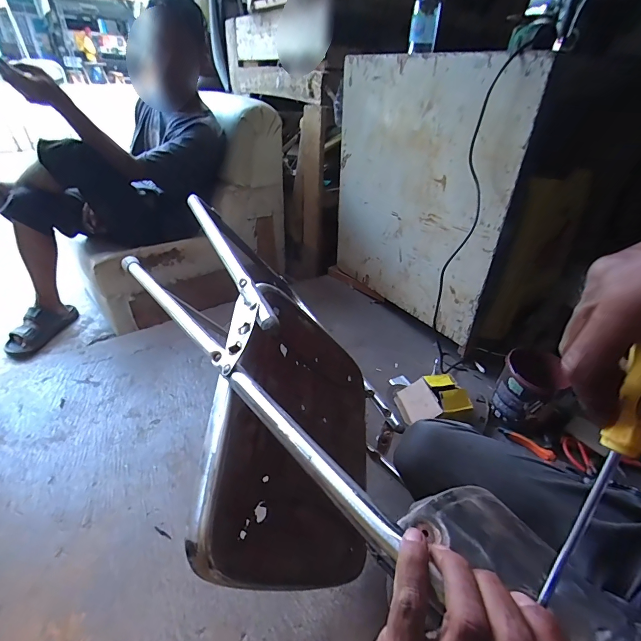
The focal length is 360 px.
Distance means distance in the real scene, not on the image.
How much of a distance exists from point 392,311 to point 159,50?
1.02 meters

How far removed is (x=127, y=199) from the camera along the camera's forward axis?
3.755 feet

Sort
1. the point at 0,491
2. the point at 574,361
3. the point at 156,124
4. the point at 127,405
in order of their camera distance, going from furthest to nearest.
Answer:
the point at 156,124
the point at 127,405
the point at 0,491
the point at 574,361

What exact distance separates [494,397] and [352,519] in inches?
28.71

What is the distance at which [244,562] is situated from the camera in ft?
1.23

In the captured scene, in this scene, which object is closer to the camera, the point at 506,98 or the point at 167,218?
the point at 506,98

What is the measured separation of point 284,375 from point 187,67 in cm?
102.9

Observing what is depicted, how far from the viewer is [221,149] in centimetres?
118.6

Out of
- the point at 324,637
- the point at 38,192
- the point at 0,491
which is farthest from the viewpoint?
the point at 38,192

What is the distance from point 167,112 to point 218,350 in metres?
1.05

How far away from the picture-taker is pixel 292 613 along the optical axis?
1.808 ft

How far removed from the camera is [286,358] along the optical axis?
53.7 cm

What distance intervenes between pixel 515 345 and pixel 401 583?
104.1 centimetres

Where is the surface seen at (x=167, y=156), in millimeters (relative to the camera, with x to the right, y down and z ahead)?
(-458, -492, 1082)

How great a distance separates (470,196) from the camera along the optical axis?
827 mm

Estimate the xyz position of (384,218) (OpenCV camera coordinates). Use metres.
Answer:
(0.189, -0.303, 1.074)

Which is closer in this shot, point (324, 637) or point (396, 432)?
point (324, 637)

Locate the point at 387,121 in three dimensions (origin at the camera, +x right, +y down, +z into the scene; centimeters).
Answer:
(17.7, -52.5, 95.4)

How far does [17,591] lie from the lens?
0.56 metres

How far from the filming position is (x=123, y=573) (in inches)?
23.12

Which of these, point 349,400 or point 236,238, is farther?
point 236,238

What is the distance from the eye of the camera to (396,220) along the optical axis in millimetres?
1037

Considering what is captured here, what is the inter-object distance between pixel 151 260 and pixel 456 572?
1214mm
